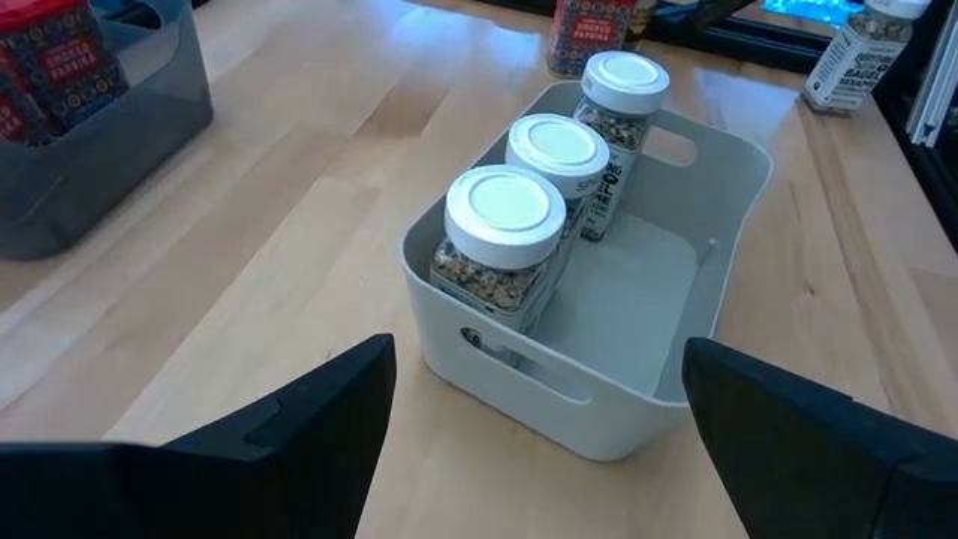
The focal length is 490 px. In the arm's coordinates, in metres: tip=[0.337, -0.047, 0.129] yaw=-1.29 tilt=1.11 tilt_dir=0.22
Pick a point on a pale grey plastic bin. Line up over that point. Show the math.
Pale grey plastic bin: pixel (590, 388)
Where the gripper would land: (470, 534)
Error right in the image ≈ 0.039 m
Error up in the image ≈ 0.034 m
Image right, in the arm's axes = (cos(yaw), sin(yaw)) = (cos(-1.29), sin(-1.29)) = (0.277, -0.961)
Image up, in the arm's axes = (-sin(yaw), cos(yaw)) = (0.961, 0.277)
Move = error right × image right + error up × image up = 0.039 × (0.277, -0.961) + 0.034 × (0.961, 0.277) = (0.043, -0.028) m
New position = tip + move = (0.337, -0.047) + (0.043, -0.028) = (0.380, -0.075) m
Length of the move = √(0.043² + (-0.028)²) = 0.051 m
Lined up before moving (within 0.02 m)? 0.051 ≥ 0.02, so no
